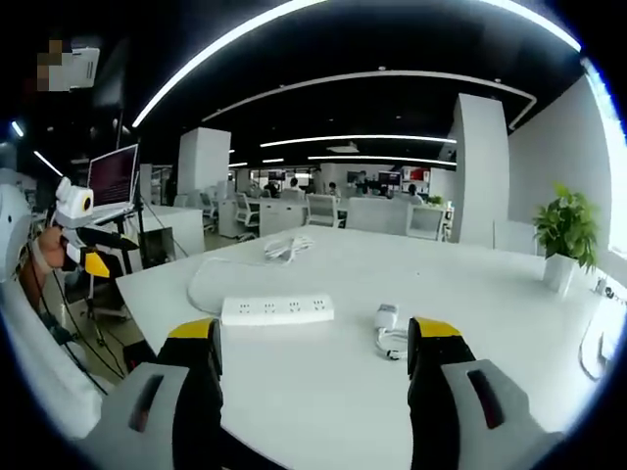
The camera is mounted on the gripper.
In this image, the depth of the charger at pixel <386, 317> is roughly 32 cm.
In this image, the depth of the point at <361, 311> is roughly 39 cm.
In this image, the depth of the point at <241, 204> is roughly 367 cm.
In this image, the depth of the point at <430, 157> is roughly 443 cm.
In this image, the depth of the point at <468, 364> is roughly 5 cm.
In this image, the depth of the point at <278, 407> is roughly 17 cm.
